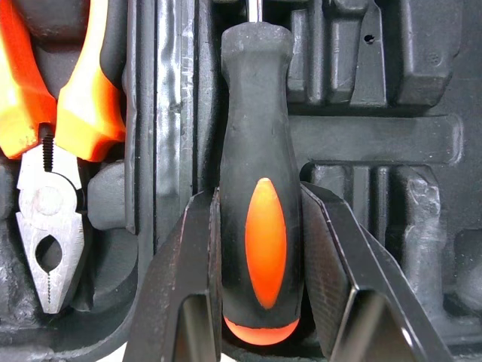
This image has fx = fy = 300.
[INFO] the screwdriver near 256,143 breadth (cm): 2.2
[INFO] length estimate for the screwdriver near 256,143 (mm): 91
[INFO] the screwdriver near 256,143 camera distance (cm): 8.0
